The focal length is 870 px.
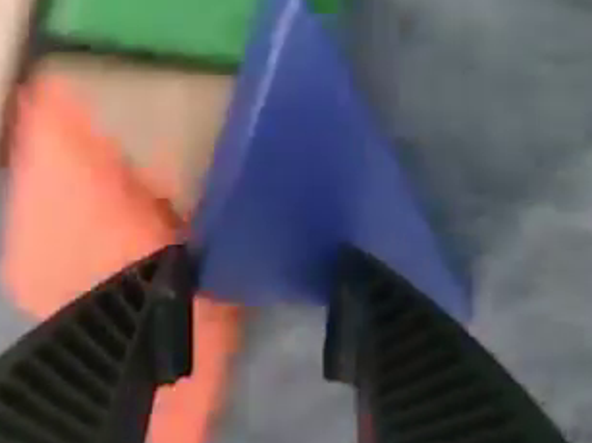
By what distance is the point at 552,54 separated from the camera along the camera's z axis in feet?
0.39

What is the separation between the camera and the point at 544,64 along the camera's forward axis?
0.12 metres

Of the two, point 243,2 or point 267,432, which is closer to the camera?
point 243,2

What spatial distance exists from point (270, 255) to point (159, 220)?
0.69 inches

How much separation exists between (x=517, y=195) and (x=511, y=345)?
1.11 inches

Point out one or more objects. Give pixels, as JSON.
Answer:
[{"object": "blue triangle", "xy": [294, 168]}]

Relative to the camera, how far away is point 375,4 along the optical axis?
0.11 metres

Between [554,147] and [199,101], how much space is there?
0.05 m

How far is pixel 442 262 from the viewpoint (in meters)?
0.14

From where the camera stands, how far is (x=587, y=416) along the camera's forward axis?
15.5cm

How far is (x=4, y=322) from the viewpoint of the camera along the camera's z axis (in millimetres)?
143

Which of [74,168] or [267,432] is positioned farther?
[267,432]

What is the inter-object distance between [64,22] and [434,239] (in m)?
0.06

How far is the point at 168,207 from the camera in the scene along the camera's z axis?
0.13m

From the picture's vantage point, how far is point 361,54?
4.65 inches

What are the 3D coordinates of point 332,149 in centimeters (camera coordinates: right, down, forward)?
(0.5, -1.0, 12.1)

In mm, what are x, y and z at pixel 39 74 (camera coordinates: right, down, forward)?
(-36, -20, 119)
